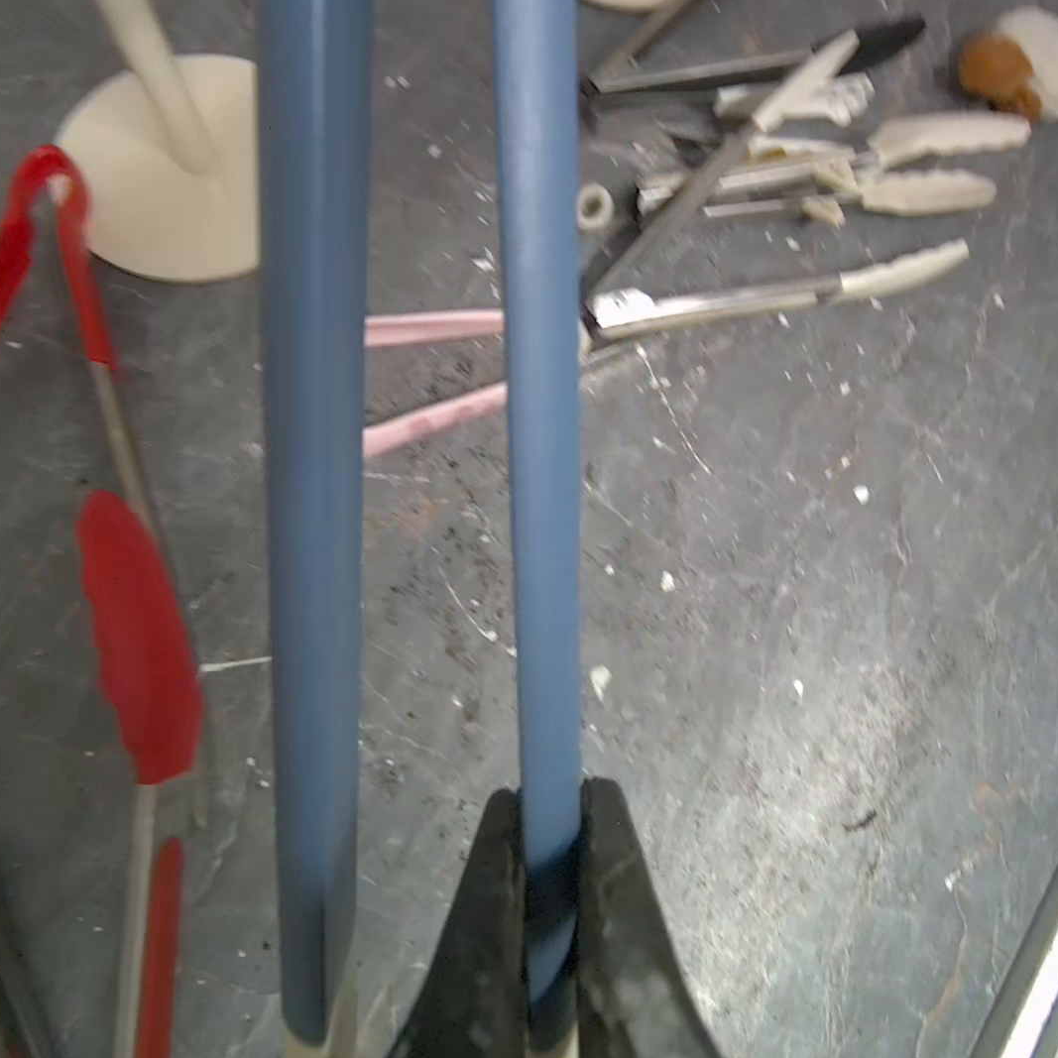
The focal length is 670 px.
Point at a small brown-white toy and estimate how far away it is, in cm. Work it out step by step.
Location: (1022, 65)
Opposite edges: (1004, 13), (1040, 119)
Span in pixels = √((1040 - 1004)² + (119 - 13)²) = 112 px
Real span ≈ 6.8 cm
Depth = focal length · real span / span in pixels = 670 · 6.8 / 112 = 40.7 cm
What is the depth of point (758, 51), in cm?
43.5
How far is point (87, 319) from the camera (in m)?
0.31
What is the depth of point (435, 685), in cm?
27.9
